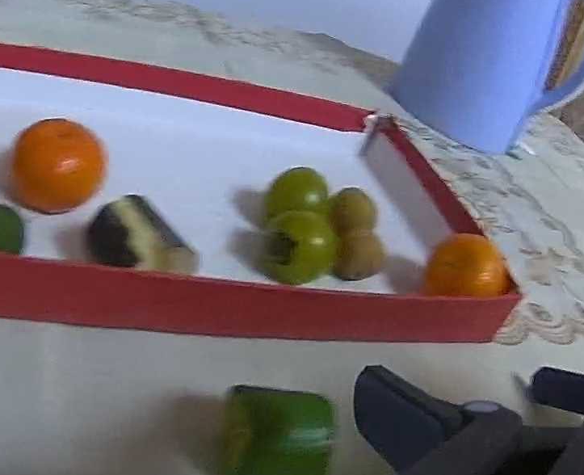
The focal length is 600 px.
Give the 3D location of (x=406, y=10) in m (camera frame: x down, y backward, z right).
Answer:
(-0.442, -1.127, 0.243)

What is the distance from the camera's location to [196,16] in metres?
0.623

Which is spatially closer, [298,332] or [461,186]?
[298,332]

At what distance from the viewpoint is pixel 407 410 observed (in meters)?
0.117

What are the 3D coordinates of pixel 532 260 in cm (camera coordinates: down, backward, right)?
(1.7, -42.3, 18.1)

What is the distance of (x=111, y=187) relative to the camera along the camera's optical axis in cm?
28.6

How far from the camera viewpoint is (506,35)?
0.550 m

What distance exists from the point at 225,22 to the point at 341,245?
1.438ft

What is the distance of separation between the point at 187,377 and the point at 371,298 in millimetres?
82

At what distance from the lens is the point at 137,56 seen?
45.7 centimetres

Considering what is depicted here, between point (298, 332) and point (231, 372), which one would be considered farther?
point (298, 332)

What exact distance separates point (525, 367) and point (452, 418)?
8.97 inches

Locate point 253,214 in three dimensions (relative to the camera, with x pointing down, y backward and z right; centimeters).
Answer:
(-1.2, -31.8, -2.0)

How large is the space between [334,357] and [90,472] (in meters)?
0.119

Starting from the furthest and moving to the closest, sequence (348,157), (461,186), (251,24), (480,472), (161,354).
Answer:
(251,24), (461,186), (348,157), (161,354), (480,472)

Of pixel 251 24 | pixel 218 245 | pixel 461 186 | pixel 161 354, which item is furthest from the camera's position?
pixel 251 24

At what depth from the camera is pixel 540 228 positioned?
1.583 feet

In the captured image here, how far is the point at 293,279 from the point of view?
10.72 inches

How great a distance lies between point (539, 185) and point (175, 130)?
0.403 metres

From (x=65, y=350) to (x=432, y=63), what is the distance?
1.631ft

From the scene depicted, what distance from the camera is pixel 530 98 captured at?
0.592 metres

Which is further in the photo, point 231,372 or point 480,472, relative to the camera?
point 231,372

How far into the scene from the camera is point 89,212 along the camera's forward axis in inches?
10.33
